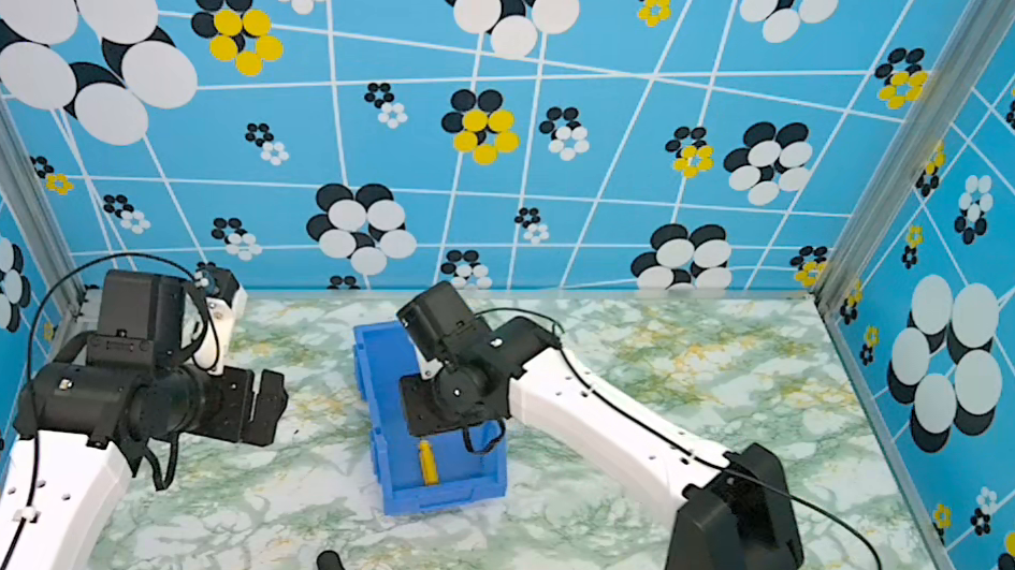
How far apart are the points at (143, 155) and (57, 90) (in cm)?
12.8
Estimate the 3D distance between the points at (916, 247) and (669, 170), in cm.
34.0
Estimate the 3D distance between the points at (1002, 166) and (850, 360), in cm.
36.2
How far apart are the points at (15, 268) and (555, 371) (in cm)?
82.9
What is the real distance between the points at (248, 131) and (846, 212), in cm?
85.4
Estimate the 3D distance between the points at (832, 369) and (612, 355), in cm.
31.4
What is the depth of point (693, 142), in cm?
106.8
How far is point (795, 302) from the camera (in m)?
1.23
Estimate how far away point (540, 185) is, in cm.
111.4
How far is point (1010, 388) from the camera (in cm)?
90.0
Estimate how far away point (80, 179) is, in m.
1.11
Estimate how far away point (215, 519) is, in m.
0.99
